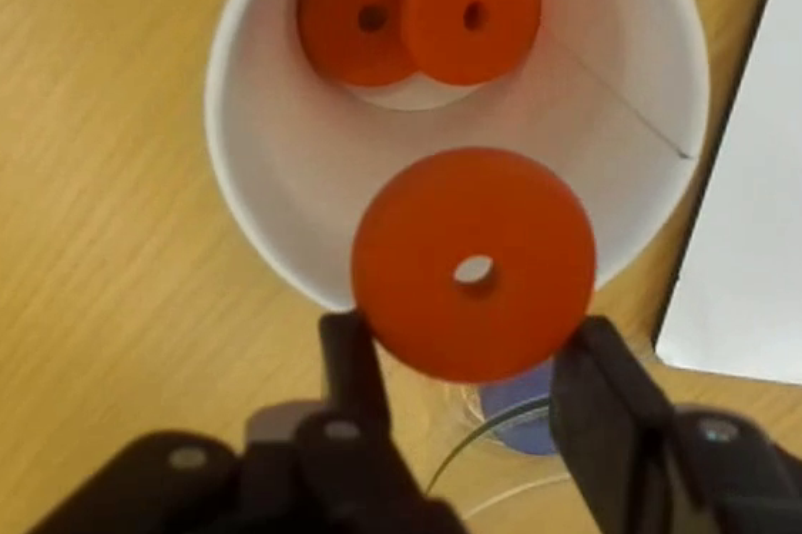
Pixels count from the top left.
[INFO] the round orange block at (467, 318) width, estimated: 3.7 cm
[INFO] straight-line distance the round orange block at (467, 318) to the white cup at (594, 108): 8.2 cm
[INFO] distance camera to the round orange block at (467, 318): 16.3 cm
